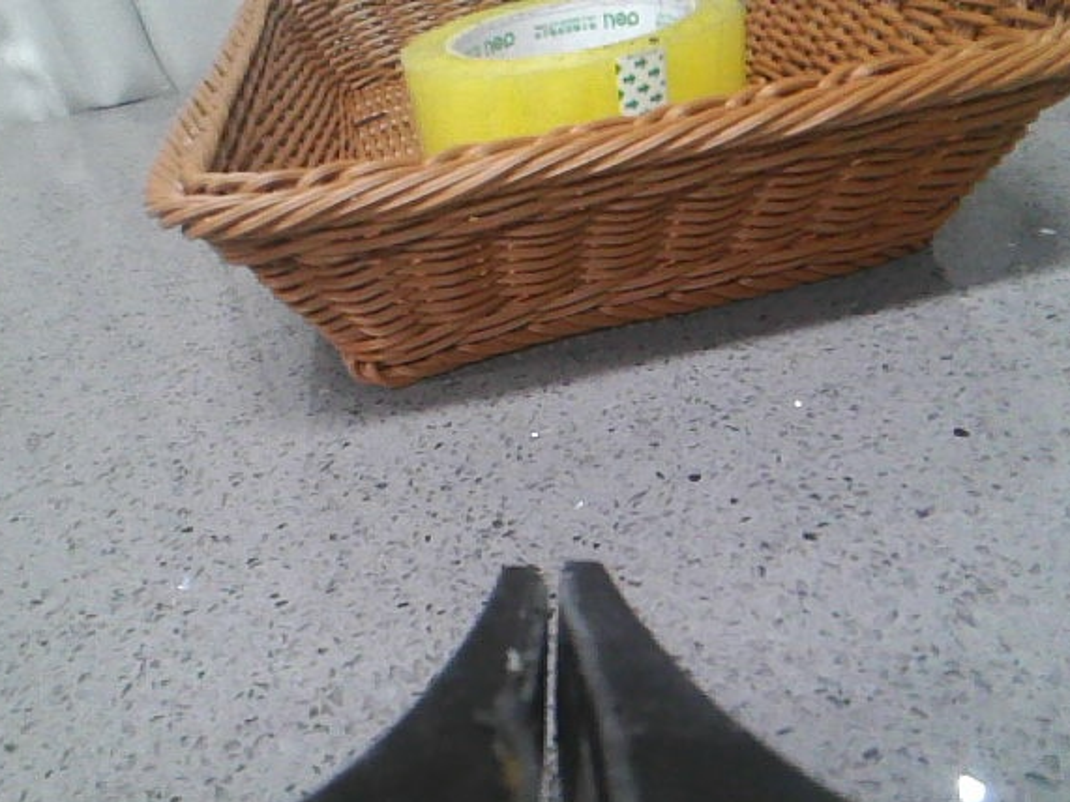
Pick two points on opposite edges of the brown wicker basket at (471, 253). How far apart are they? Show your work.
Physical span ≈ 20.5 cm
Edges: (148, 193), (965, 193)
Span in the image = 965 − 148 = 817 px
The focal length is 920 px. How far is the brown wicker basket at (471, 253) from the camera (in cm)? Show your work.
Depth = focal length × physical span / span in the image = 920 × 20.5 / 817 = 23.1 cm
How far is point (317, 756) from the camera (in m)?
0.163
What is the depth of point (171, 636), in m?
0.192
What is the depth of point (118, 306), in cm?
33.2
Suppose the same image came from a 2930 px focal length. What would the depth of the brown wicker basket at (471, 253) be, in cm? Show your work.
Depth = focal length × physical span / span in the image = 2930 × 20.5 / 817 = 73.5 cm
